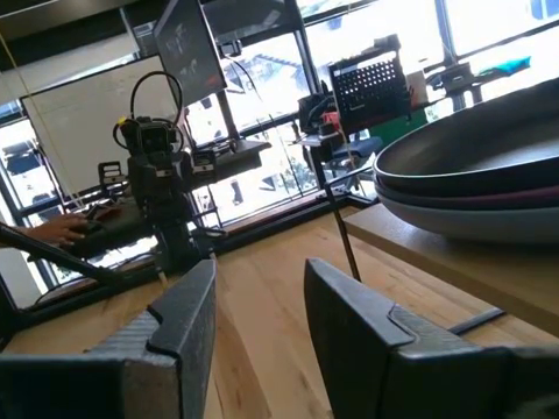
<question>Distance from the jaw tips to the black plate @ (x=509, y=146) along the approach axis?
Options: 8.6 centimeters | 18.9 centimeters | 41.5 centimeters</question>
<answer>18.9 centimeters</answer>
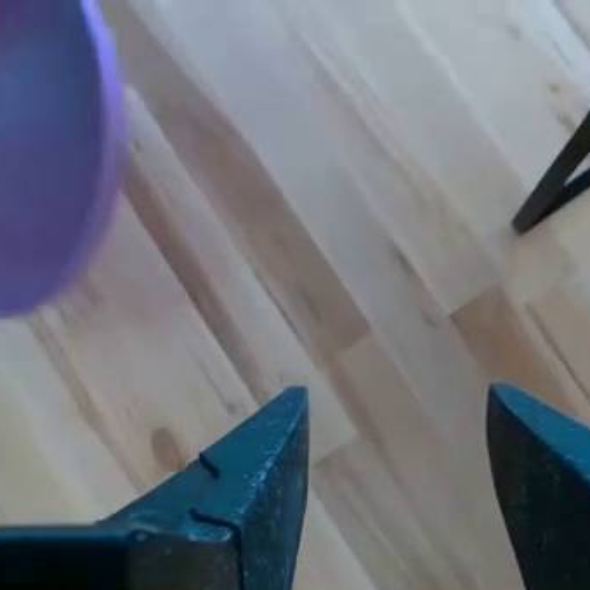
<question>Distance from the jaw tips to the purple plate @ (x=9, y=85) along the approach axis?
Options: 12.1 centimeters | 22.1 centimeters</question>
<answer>22.1 centimeters</answer>
